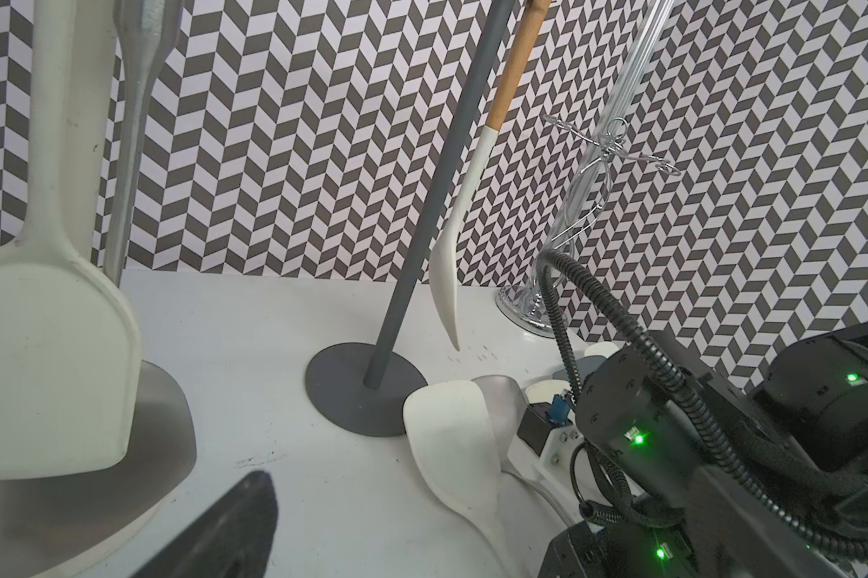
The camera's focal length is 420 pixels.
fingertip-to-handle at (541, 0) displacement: Right 6.9 centimetres, up 9.4 centimetres, forward 35.2 centimetres
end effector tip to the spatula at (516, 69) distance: 36.2 centimetres
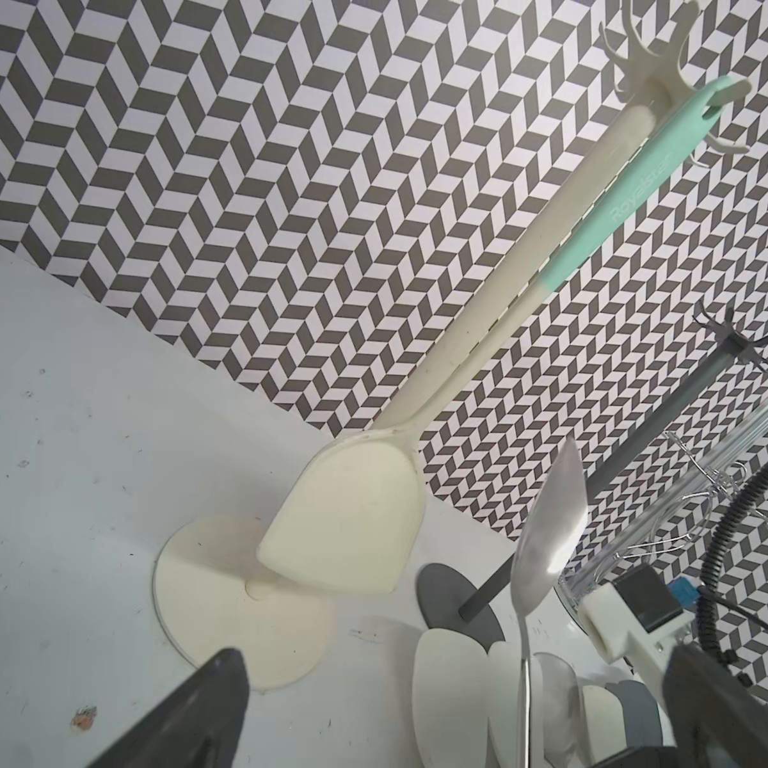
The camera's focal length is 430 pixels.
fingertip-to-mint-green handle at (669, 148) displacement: Right 11.2 centimetres, up 10.1 centimetres, forward 17.6 centimetres
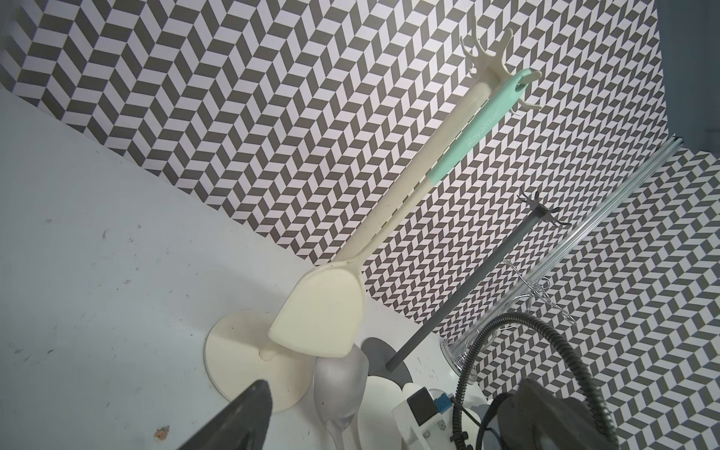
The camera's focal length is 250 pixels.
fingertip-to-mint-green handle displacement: Right 10.1 centimetres, up 8.8 centimetres, forward 18.2 centimetres
